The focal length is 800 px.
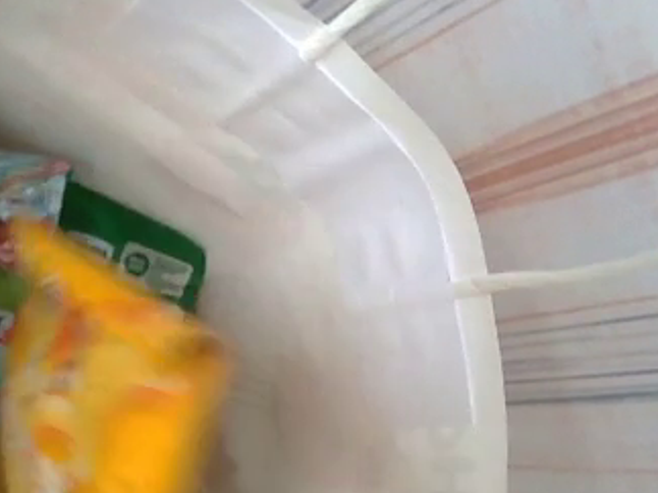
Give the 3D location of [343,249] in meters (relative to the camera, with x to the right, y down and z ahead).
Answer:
(0.004, 0.001, 0.243)

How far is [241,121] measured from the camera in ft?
0.746

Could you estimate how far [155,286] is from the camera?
1.002 ft

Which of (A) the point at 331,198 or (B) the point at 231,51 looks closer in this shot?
(B) the point at 231,51

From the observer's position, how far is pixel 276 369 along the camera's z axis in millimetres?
277

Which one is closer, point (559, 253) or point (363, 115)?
point (363, 115)

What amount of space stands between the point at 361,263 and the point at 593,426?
0.993 ft

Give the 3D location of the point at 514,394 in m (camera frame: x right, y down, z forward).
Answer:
(0.118, 0.095, 0.518)

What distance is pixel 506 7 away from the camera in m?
0.430

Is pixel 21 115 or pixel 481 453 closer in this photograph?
pixel 481 453

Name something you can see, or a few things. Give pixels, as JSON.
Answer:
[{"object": "blurred yellow packet", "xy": [96, 432]}]

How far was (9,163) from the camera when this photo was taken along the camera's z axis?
10.72 inches

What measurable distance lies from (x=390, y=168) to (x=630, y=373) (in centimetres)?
29.2

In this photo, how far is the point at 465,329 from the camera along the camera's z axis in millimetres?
214

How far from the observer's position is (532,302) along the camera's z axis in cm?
48.4

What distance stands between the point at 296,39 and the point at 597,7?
24.8 centimetres

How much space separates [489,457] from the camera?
0.205m

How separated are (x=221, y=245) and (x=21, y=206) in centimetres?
7.0
